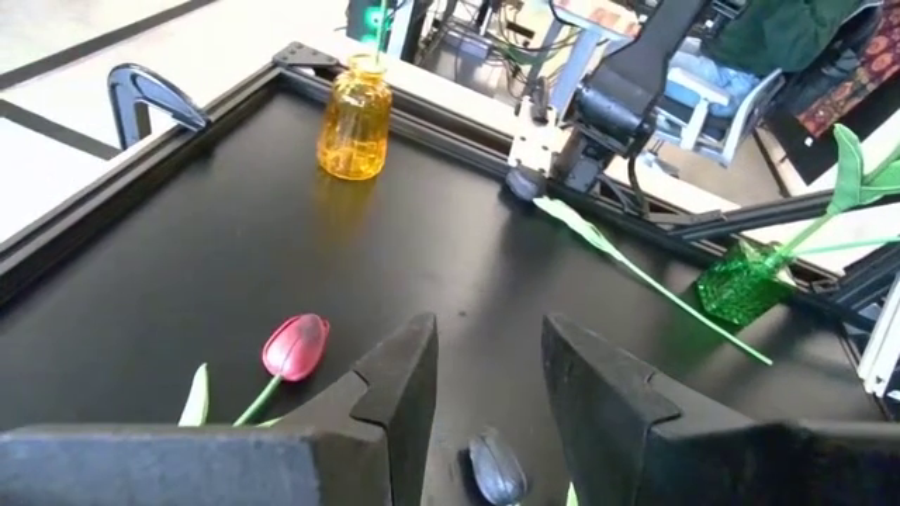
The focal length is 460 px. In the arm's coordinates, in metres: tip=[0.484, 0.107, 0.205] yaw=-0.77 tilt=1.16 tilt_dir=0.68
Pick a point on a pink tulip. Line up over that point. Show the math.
Pink tulip: pixel (294, 346)
Spot straight below the gripper: below the picture
Error right in the picture ≈ -0.066 m
Error up in the picture ≈ 0.102 m
Picture right, in the arm's axes = (cos(yaw), sin(yaw)) = (cos(-0.77), sin(-0.77)) = (0.718, -0.696)
Picture up, in the arm's axes = (-sin(yaw), cos(yaw)) = (0.696, 0.718)
Move = error right * picture right + error up * picture up = -0.066 * (0.718, -0.696) + 0.102 * (0.696, 0.718) = (0.024, 0.119) m
Target = tip + move = (0.484, 0.107) + (0.024, 0.119) = (0.508, 0.226) m
Length of the move = sqrt(0.024^2 + 0.119^2) = 0.121 m
Lined up already (within 0.02 m)? 0.121 >= 0.02, so no
